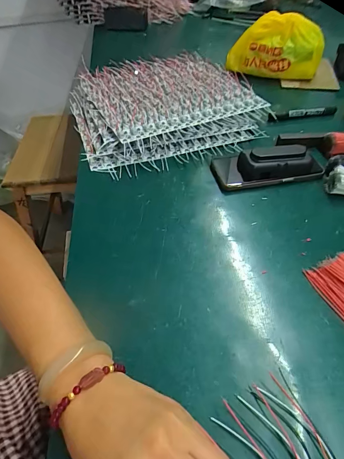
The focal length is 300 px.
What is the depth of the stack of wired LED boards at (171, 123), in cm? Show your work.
Edges: (75, 126), (274, 113)
Actual size: about 39.3 cm
Size in pixels = sqrt((274 - 75)^2 + (126 - 113)^2) = 199 px
Depth = focal length * actual size / size in pixels = 300 * 39.3 / 199 = 59.2 cm
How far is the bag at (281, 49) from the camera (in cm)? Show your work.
Edges: (229, 50), (324, 50)
Actual size: about 20.6 cm
Size in pixels = 324 - 229 = 95 px
Depth = focal length * actual size / size in pixels = 300 * 20.6 / 95 = 65.1 cm
